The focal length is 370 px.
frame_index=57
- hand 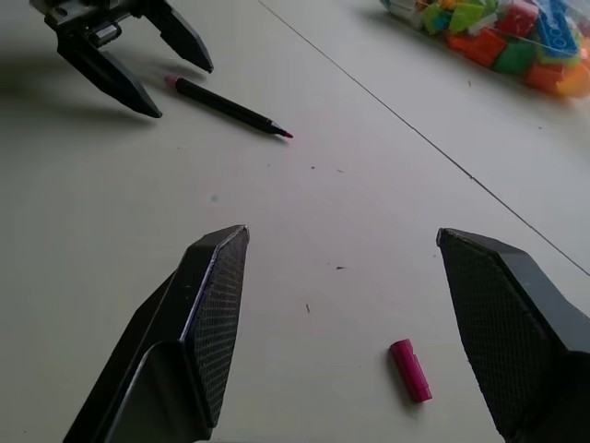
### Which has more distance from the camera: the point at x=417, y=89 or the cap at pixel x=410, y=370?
the point at x=417, y=89

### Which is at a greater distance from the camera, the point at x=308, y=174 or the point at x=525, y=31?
the point at x=525, y=31

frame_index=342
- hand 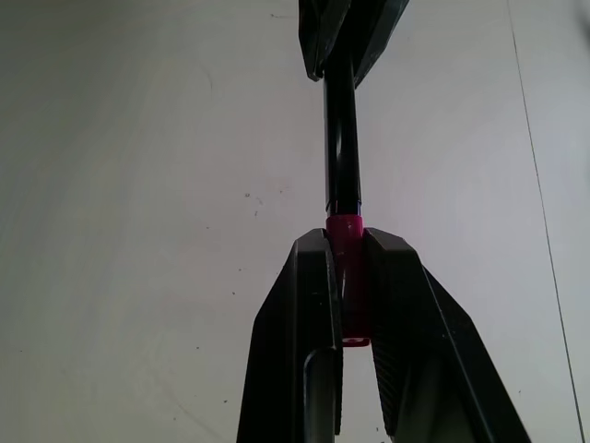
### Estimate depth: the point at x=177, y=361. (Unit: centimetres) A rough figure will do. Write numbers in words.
fifteen centimetres

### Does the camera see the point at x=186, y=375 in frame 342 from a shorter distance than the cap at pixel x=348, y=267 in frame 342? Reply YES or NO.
NO

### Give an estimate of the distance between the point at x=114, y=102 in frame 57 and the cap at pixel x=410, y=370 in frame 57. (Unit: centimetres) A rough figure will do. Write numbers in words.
twenty-seven centimetres

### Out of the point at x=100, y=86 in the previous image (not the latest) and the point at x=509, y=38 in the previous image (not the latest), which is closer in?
the point at x=100, y=86 in the previous image (not the latest)

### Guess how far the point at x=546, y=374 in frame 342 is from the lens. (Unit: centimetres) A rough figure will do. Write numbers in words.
twenty-three centimetres

